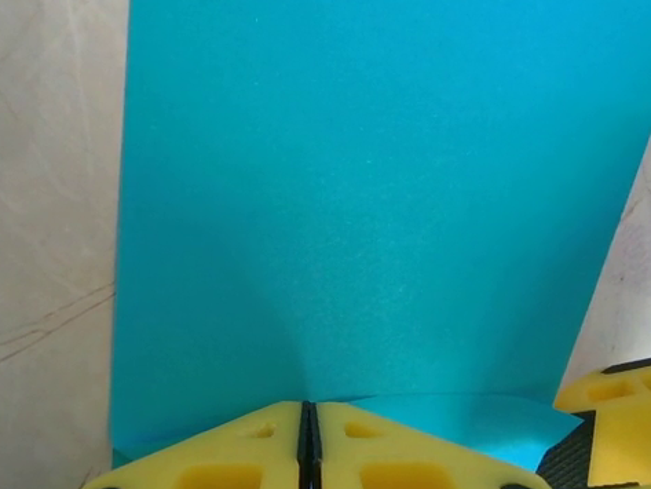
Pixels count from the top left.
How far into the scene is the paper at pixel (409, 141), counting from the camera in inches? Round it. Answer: 4
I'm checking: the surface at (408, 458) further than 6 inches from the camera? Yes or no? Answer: No
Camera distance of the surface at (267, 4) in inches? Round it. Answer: 3
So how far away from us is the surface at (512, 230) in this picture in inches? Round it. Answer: 5
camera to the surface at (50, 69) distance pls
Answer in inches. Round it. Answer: 2
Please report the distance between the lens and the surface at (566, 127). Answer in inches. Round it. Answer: 5
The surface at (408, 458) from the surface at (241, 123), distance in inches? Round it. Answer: 2
